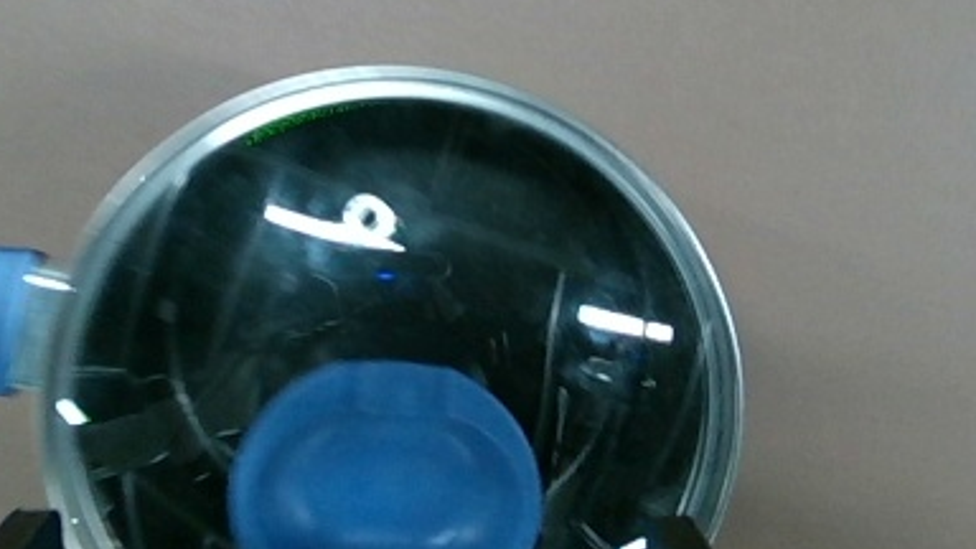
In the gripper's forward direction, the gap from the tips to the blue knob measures 2.1 cm.
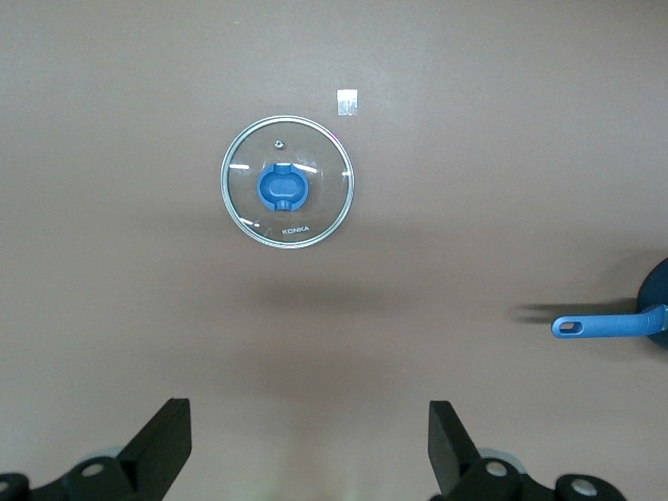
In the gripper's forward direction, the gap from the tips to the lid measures 32.4 cm.
